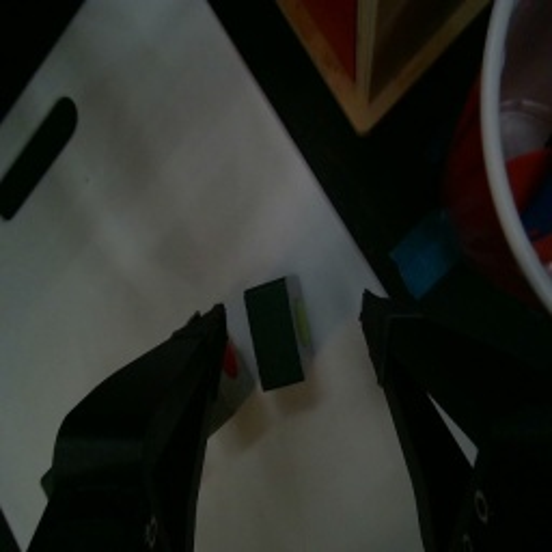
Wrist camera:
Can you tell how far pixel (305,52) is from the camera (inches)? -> The depth is 7.7 inches.
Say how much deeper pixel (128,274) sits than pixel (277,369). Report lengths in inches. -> Around 2.6 inches, I think.
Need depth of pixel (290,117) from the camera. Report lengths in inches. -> 7.8 inches or so.
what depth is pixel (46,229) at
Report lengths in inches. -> Its depth is about 9.4 inches.
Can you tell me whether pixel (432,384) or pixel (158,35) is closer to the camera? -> Closer: pixel (432,384)
